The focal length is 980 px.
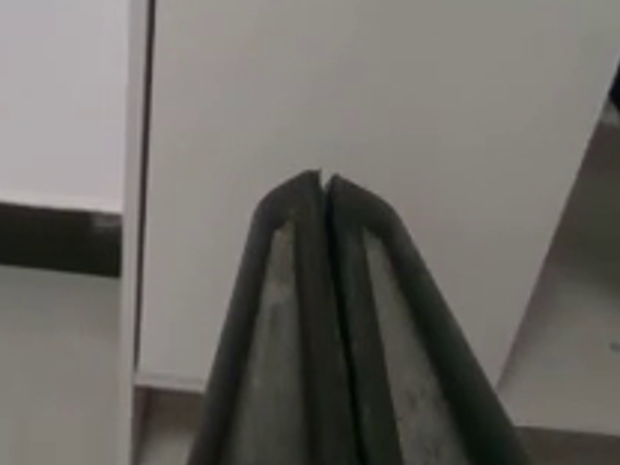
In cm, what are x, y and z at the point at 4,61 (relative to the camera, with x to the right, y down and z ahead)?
(-25.3, -14.1, 79.2)

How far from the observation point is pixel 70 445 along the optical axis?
2.536 feet

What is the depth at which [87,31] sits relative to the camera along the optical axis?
77.7 cm

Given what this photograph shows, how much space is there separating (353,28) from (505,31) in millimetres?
76

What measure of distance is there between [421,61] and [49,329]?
488mm

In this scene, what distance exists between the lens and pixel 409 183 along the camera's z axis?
0.55 m

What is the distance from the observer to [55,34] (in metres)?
0.78

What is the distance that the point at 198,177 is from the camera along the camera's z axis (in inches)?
21.27

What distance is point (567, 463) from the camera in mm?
822

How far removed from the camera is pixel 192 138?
52.4 centimetres

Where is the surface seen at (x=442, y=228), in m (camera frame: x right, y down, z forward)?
(0.075, -0.003, 0.573)

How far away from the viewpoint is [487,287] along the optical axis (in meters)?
0.61

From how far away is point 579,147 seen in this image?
544mm

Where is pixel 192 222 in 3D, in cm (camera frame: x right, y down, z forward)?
(-6.9, -0.6, 56.0)
